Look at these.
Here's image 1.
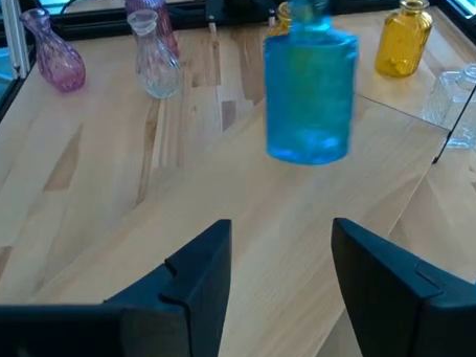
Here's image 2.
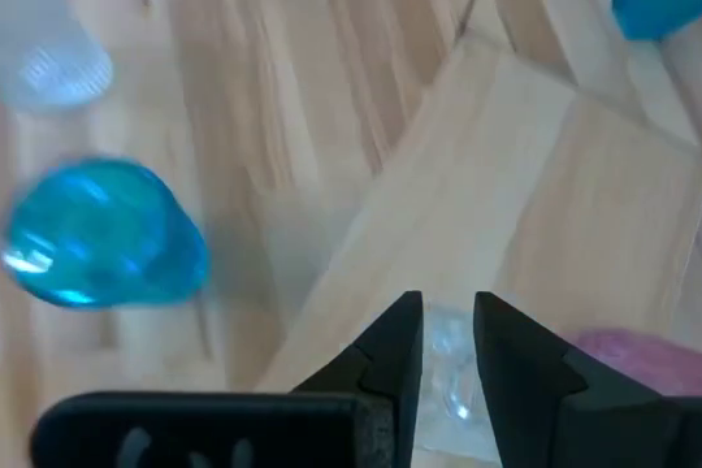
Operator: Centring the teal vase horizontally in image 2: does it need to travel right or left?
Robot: right
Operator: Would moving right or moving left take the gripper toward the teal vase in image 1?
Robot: right
